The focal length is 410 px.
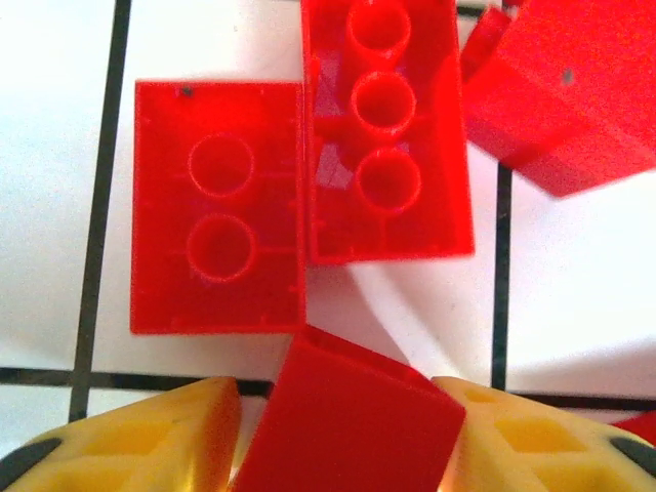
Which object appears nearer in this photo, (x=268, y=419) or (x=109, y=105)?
(x=268, y=419)

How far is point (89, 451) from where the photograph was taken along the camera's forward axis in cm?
6.2

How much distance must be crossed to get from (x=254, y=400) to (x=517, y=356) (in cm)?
6.5

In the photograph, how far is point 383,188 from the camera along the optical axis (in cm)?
8.2

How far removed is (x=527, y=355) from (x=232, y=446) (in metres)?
0.074

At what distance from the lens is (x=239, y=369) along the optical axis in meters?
0.096

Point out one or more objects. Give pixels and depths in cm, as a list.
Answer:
- small red plastic studded brick [349,424]: 6.8 cm

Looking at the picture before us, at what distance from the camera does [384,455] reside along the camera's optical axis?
69mm

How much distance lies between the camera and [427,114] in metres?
0.080

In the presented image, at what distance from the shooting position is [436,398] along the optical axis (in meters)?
0.069

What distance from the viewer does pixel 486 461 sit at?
0.063 m

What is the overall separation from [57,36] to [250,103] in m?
0.060

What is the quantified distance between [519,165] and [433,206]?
36 millimetres

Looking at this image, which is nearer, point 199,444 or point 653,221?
point 199,444

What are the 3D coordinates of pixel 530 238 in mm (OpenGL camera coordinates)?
(52, 3, -103)

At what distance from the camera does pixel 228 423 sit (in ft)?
0.282

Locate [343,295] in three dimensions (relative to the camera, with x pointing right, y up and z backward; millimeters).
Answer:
(4, -12, -99)

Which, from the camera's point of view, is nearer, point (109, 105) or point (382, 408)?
point (382, 408)
